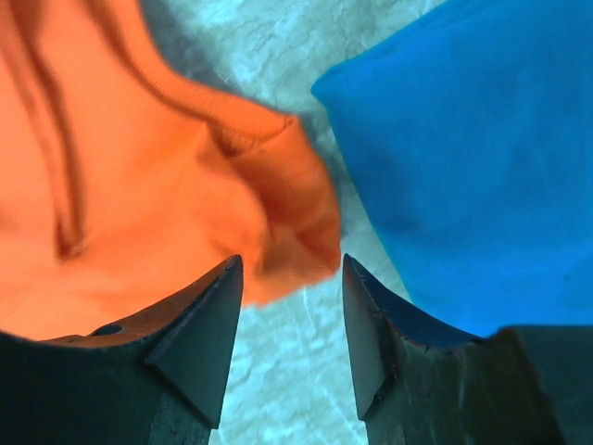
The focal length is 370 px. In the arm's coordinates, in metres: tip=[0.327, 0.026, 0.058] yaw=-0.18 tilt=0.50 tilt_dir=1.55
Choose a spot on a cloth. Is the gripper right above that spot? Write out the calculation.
Cloth: pixel (461, 118)
Where the gripper would land: (296, 244)
Offset right in the picture ≈ 0.064 m
Offset up in the picture ≈ 0.057 m
Picture right, in the arm's axes = (cos(yaw), sin(yaw)) = (cos(-0.18), sin(-0.18)) = (0.984, -0.179)
Picture up, in the arm's axes = (-sin(yaw), cos(yaw)) = (0.179, 0.984)
Move = offset right × picture right + offset up × picture up = 0.064 × (0.984, -0.179) + 0.057 × (0.179, 0.984) = (0.073, 0.045) m
New position = tip + move = (0.327, 0.026) + (0.073, 0.045) = (0.400, 0.071) m
Distance to move = √(0.073² + 0.045²) = 0.086 m
Lined up (within 0.02 m)? 0.086 ≥ 0.02, so no
